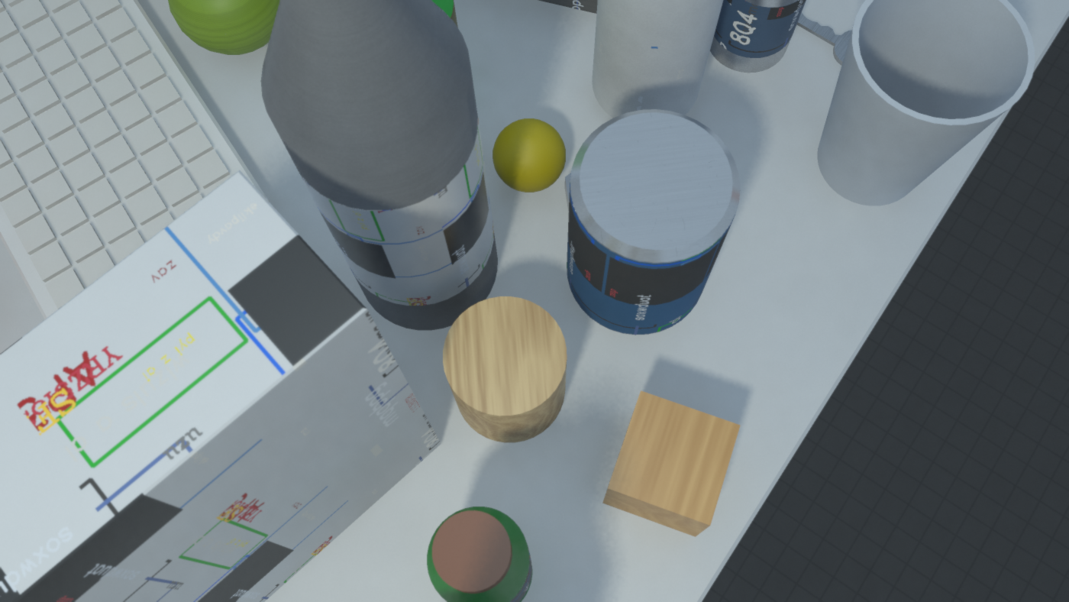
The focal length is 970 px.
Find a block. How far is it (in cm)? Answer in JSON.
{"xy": [672, 464], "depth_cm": 43.9}
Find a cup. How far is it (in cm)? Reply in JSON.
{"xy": [925, 78], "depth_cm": 50.7}
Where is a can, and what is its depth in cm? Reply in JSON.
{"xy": [647, 218], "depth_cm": 41.2}
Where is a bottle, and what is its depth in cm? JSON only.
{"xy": [479, 558], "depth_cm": 36.6}
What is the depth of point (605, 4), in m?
0.468
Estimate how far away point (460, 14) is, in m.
0.579
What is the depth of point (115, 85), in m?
0.547
